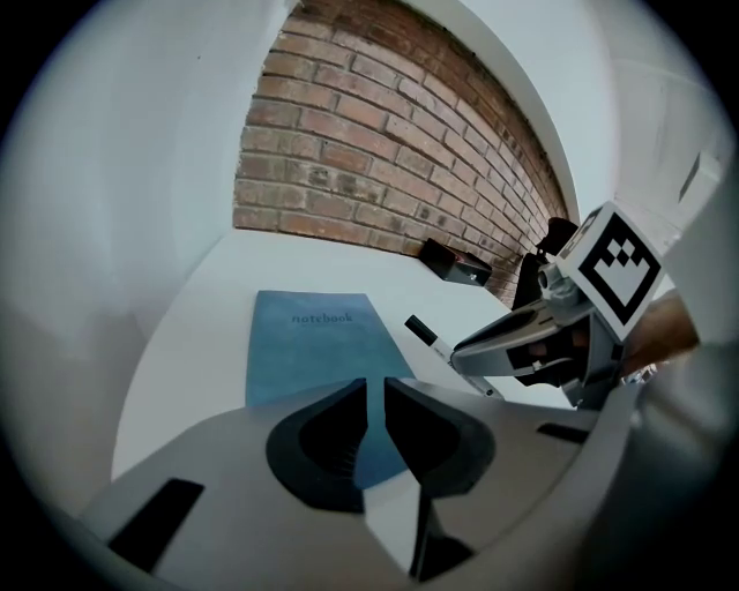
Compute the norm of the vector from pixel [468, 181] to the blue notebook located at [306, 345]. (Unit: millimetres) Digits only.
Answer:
656
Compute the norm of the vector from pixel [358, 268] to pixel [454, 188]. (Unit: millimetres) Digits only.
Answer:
423
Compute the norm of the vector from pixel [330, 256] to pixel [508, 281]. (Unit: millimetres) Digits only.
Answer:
1174
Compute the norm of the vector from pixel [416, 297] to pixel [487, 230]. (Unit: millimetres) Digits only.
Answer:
579
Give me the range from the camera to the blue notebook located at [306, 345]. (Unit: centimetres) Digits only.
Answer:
15.8
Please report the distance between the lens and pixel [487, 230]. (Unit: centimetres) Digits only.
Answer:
64.3
